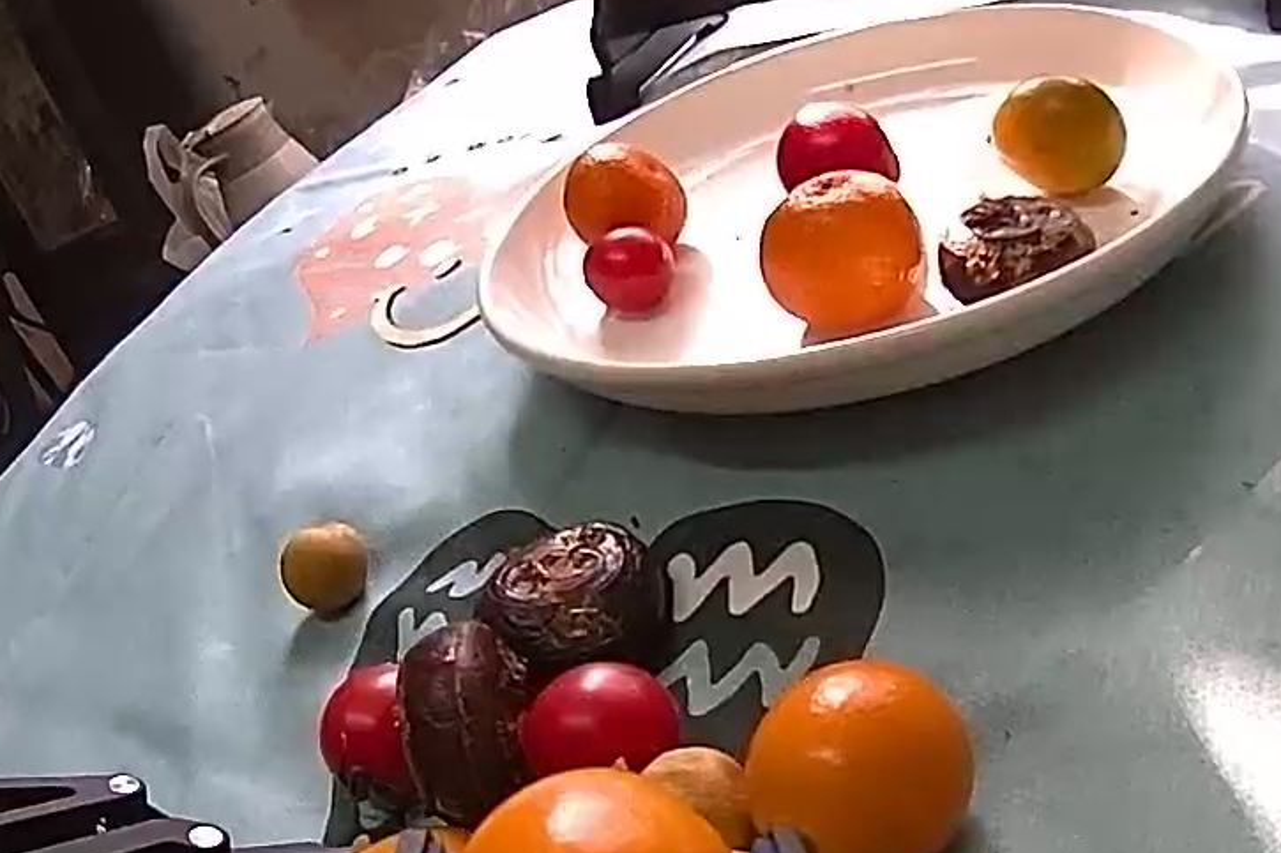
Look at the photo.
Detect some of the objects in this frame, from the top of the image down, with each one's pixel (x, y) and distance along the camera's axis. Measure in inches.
yellow fruit: [1062, 135], 10.9 in
red cherry tomato: [822, 138], 12.3 in
red cherry tomato: [629, 269], 13.1 in
white oval plate: [721, 345], 12.3 in
small yellow-brown fruit: [324, 567], 12.0 in
red cherry tomato: [606, 714], 8.1 in
red cherry tomato: [359, 726], 9.2 in
small yellow-brown fruit: [711, 781], 7.4 in

